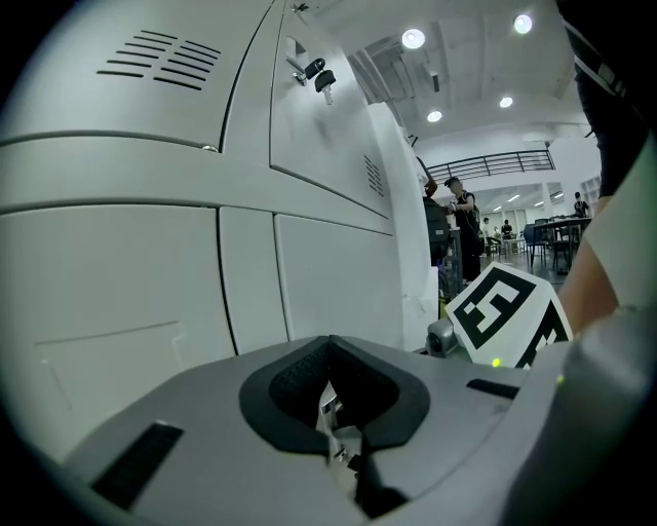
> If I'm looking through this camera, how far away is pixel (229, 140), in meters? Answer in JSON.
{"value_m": 0.066}
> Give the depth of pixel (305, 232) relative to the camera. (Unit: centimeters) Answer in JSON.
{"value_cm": 11.1}
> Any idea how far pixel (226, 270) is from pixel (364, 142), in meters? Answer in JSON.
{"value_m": 0.313}
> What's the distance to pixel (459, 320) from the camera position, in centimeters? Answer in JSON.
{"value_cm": 9.4}
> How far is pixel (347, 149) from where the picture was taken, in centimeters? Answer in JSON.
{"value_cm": 18.2}
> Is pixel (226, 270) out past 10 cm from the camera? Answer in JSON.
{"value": false}
